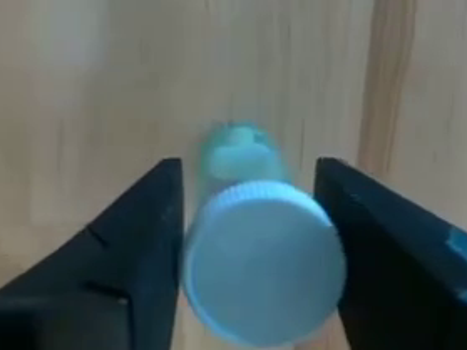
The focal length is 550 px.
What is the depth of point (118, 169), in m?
0.143
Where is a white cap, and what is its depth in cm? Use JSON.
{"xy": [265, 255], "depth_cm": 8.2}
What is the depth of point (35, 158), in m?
0.141
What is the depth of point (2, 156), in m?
0.140
